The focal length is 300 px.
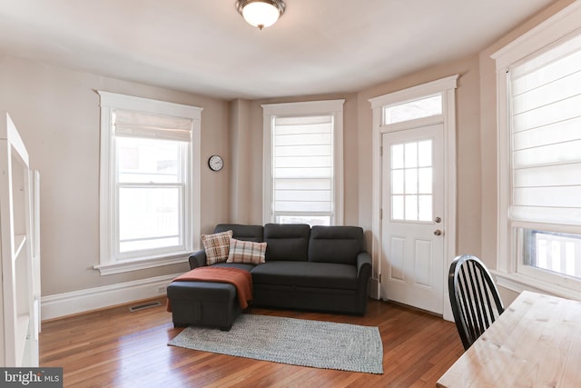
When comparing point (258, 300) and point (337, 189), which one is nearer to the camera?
point (258, 300)

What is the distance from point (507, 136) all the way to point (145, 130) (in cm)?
376

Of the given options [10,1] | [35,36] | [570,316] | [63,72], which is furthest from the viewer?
[63,72]

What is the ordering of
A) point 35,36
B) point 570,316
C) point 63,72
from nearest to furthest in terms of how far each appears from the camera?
point 570,316
point 35,36
point 63,72

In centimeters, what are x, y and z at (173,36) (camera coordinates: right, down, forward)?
(-99, -133, 253)

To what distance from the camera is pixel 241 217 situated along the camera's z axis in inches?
169

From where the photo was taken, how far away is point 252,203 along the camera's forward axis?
14.2 ft

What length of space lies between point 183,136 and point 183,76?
805 mm

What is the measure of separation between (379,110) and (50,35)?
3314mm

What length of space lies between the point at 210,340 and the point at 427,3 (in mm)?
3126

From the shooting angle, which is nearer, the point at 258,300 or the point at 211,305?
the point at 211,305

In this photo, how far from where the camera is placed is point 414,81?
10.9 feet

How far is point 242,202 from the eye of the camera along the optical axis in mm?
4293

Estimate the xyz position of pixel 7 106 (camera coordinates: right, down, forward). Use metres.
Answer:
(-2.72, -0.84, 2.87)

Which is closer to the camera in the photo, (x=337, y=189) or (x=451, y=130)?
(x=451, y=130)

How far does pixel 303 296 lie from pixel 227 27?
8.73 feet

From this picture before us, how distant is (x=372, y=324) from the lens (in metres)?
2.94

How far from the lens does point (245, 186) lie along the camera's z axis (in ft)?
14.2

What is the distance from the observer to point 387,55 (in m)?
2.88

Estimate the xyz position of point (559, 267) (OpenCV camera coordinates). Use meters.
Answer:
(1.92, 0.52, 2.12)

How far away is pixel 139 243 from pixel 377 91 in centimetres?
349

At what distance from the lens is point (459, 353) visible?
7.79 feet

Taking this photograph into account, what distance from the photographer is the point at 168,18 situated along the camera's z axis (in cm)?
227
